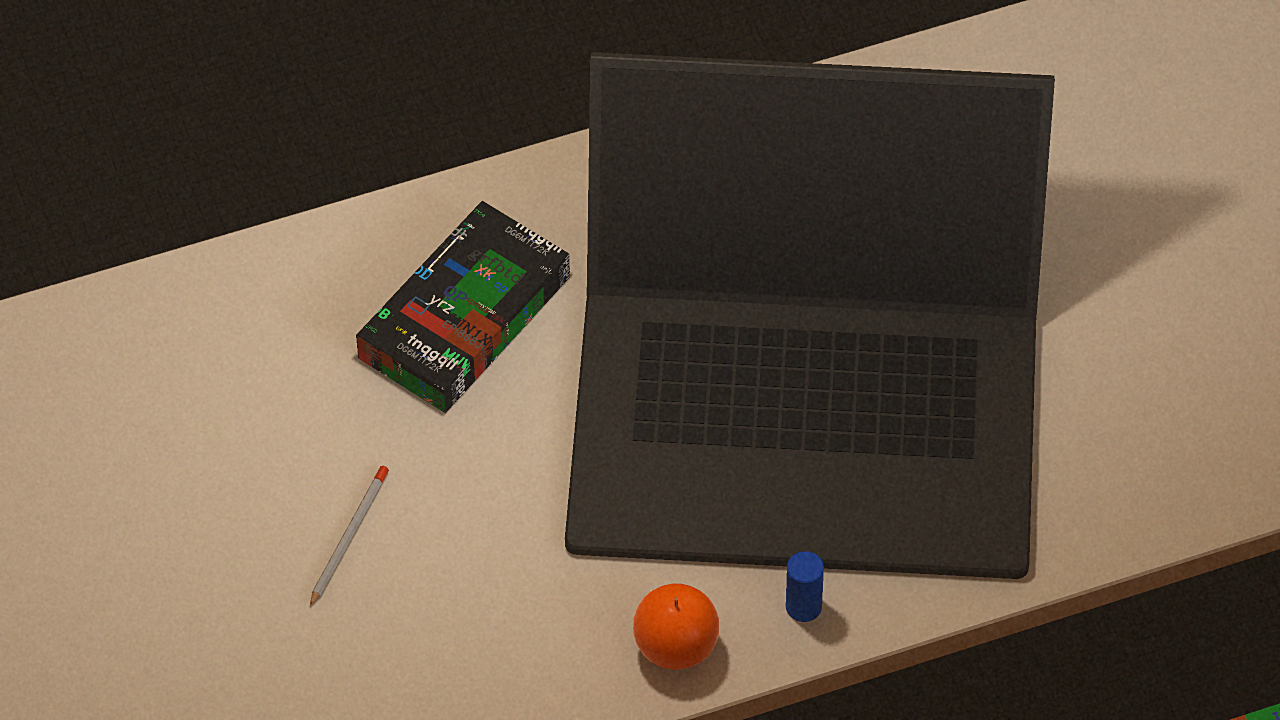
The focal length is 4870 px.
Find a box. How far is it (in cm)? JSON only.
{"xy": [463, 306], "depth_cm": 381.4}
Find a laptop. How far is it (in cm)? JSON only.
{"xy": [810, 314], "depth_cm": 383.5}
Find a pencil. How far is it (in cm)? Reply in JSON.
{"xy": [349, 533], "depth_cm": 373.0}
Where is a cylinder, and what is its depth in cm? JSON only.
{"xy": [804, 586], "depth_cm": 364.8}
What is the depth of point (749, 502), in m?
3.737
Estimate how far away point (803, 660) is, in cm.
367.3
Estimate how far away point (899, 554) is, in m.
3.710
